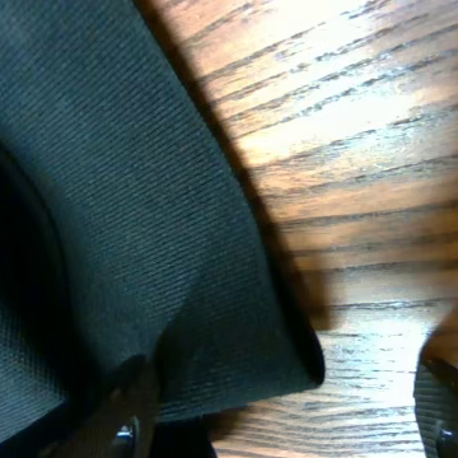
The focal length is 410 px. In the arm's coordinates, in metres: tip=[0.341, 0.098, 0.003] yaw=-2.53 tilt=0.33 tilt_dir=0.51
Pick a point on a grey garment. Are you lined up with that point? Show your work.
Grey garment: pixel (52, 69)
Going straight down, the gripper lands at: (284, 378)
Offset right in the image ≈ -0.050 m
Offset up in the image ≈ 0.067 m
Image right, in the arm's axes = (cos(yaw), sin(yaw)) = (cos(-2.53), sin(-2.53)) = (-0.819, -0.574)
Image up, in the arm's axes = (-sin(yaw), cos(yaw)) = (0.574, -0.819)
Move = offset right * image right + offset up * image up = -0.050 * (-0.819, -0.574) + 0.067 * (0.574, -0.819) = (0.079, -0.026) m
New position = tip + move = (0.341, 0.098) + (0.079, -0.026) = (0.420, 0.072) m
Distance to move = sqrt(0.079^2 + (-0.026)^2) = 0.083 m
Lined up (within 0.02 m)? 0.083 >= 0.02, so no
